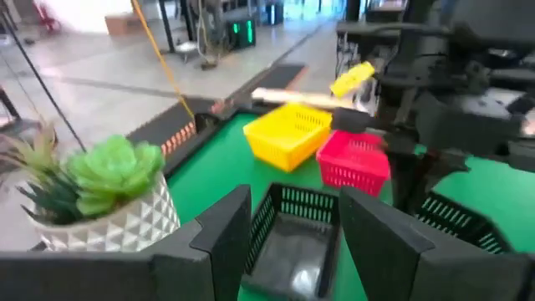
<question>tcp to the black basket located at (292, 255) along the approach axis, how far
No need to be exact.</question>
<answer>I'd say 19 centimetres.</answer>
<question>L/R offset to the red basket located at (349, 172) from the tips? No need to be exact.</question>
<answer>It's 11 centimetres to the right.</answer>
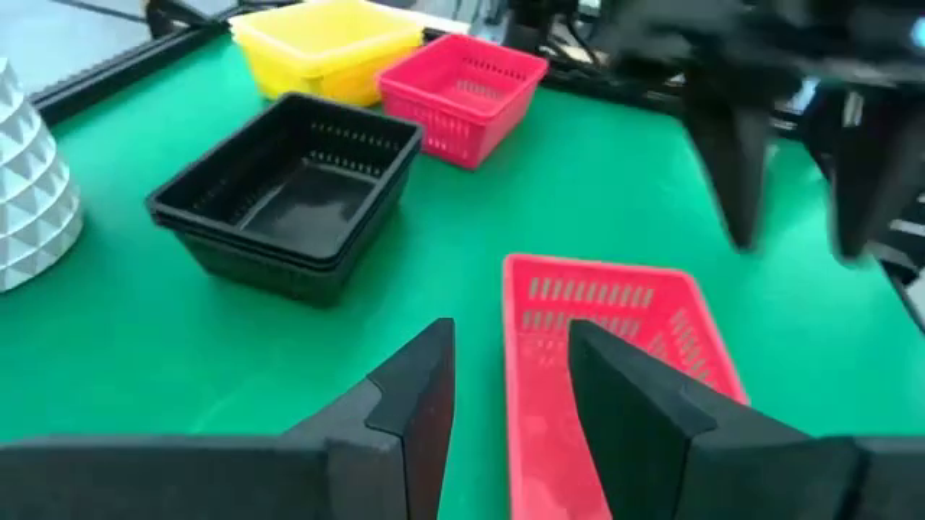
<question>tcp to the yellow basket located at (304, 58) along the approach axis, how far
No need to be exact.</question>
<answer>I'd say 34 centimetres.</answer>
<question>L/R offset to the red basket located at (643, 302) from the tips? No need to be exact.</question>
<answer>It's 9 centimetres to the right.</answer>
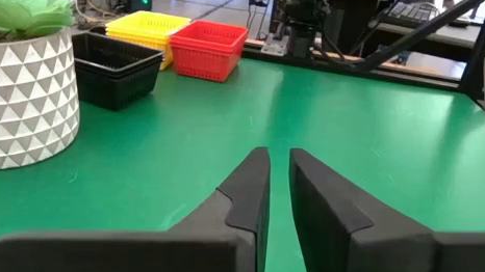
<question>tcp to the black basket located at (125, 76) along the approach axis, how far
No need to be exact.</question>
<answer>I'd say 32 centimetres.</answer>
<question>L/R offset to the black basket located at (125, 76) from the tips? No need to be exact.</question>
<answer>It's 17 centimetres to the left.</answer>
